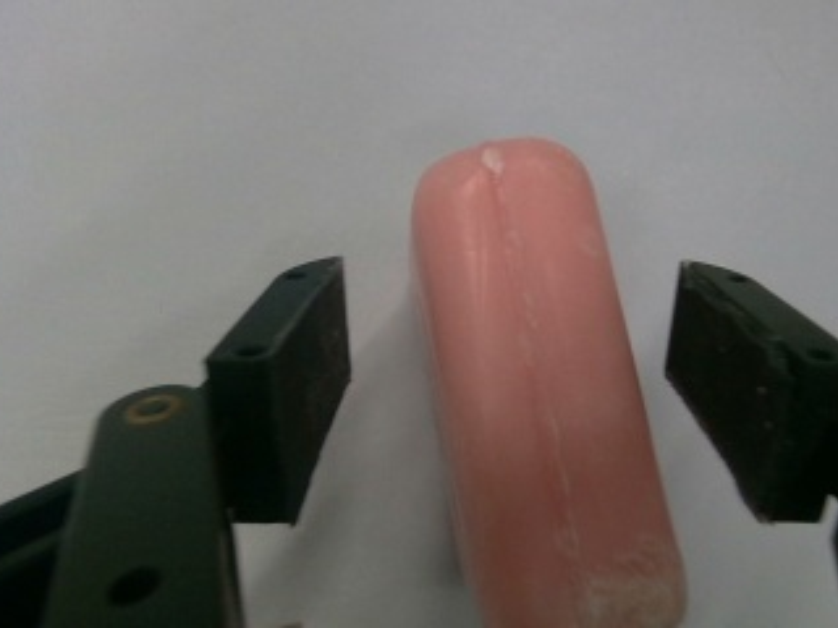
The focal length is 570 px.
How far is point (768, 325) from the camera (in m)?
0.078
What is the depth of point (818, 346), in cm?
7.3
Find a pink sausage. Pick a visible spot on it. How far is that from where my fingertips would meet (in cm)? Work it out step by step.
Where the fingertips would meet: at (525, 324), depth ~ 11.2 cm
Pink sausage: at (572, 563), depth ~ 7.5 cm
Forward = object depth - fingertip depth = 7.5 - 11.2 = -3.7 cm
Right of the fingertips ~ 0.3 cm
Down from the fingertips ~ 3.1 cm
Distance = sqrt(forward**2 + right**2 + down**2) = sqrt((-3.7)**2 + 0.3**2 + 3.1**2) = 4.8 cm
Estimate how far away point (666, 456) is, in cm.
13.2
